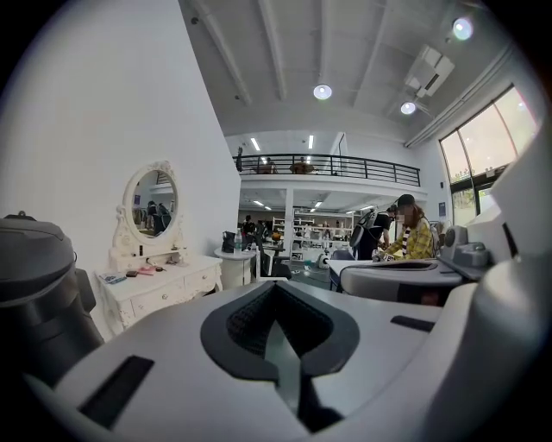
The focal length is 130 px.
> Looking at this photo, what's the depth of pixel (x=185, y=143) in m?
1.03 m.
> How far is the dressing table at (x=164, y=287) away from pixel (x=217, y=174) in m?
1.53 m.
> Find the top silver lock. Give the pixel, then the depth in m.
Can't see any top silver lock.
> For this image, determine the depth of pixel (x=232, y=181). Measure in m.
2.15 m.
